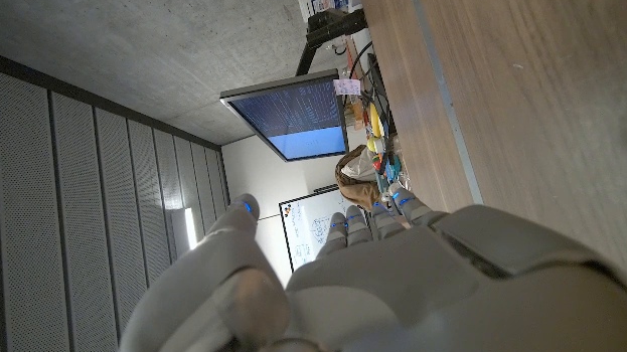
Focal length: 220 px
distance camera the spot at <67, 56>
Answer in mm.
Looks like 1174 mm.
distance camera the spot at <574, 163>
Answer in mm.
Looks like 123 mm.
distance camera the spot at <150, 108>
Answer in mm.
Looks like 1693 mm.
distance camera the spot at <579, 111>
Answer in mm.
Looks like 115 mm.
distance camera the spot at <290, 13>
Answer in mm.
Looks like 1228 mm.
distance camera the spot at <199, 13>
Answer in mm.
Looks like 1115 mm.
